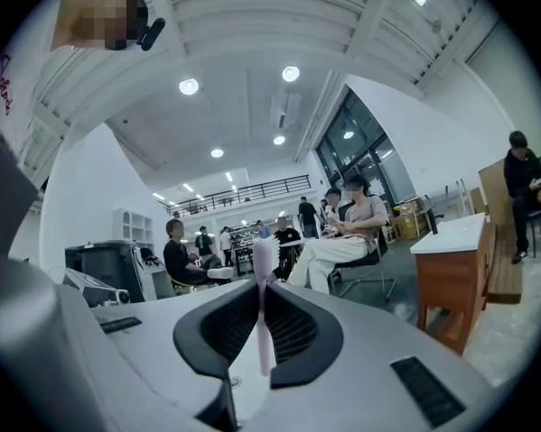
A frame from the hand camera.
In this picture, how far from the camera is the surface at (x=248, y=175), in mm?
6430 millimeters
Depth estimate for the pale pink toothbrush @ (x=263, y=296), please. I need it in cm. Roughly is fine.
10 centimeters
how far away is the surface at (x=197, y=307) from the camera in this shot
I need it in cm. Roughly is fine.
6 centimeters
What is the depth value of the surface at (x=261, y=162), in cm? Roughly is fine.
649 centimeters
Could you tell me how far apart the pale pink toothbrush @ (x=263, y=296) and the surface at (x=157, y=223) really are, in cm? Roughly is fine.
412 centimeters
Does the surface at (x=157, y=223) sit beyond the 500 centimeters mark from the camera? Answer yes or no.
no
